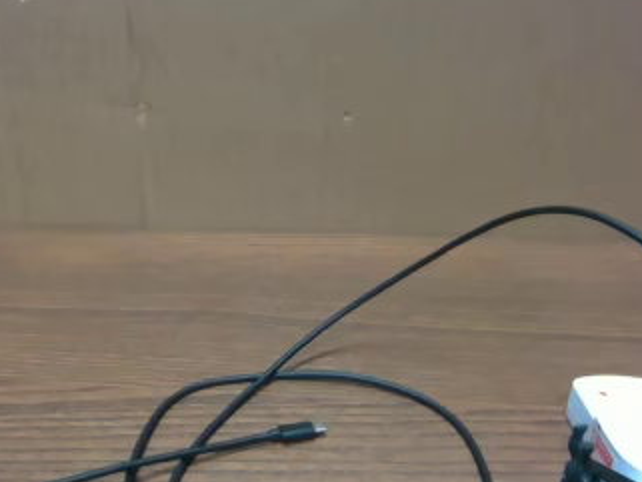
Work out whether the spot at pixel x=383, y=361 or the spot at pixel x=595, y=453 is the more distant one. Answer in a sentence. -> It's the spot at pixel x=383, y=361.
What's the camera's distance to the spot at pixel x=53, y=145, in millimeters? Tell me briefly. -> Somewhere near 608mm.
In this picture, how far from the camera is the spot at pixel x=1, y=43, in millimeters? Tell me briefly. -> Close to 571mm.
At what distance from the camera does the spot at pixel x=335, y=67 appear, in millimeters? Tell me briefly. -> About 579mm.
How far away does the spot at pixel x=397, y=131 sit from the point where this was shot, in millimeters? Tell me briefly. -> Looks like 600mm.
Give me the depth of the spot at pixel x=487, y=147. Answer in millimeters. Answer in a sentence. -> The depth is 604mm.
